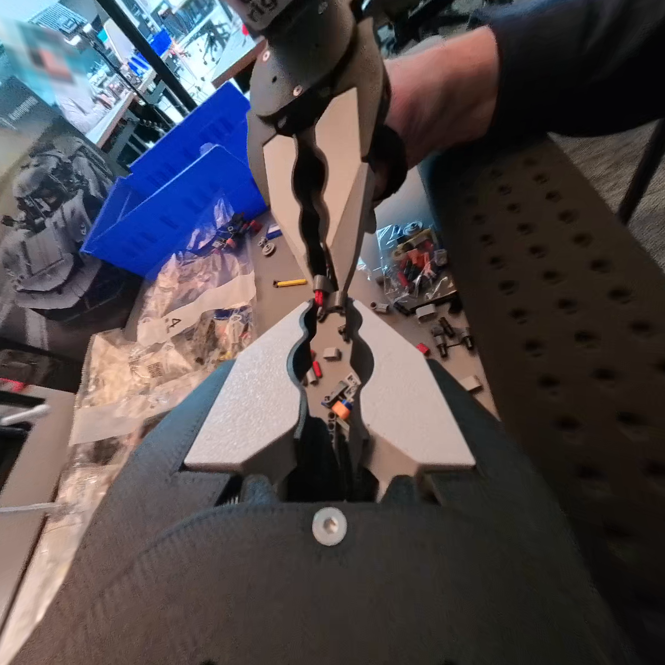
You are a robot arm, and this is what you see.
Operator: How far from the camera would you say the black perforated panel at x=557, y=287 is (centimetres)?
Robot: 16.7 cm
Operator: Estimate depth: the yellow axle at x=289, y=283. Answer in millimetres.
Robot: 311 mm
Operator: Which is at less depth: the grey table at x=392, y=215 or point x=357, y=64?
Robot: point x=357, y=64
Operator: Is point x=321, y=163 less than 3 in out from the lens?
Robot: no
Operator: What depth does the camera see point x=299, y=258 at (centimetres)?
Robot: 15.5 cm
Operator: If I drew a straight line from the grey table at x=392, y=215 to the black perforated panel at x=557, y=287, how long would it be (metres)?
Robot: 0.169 m
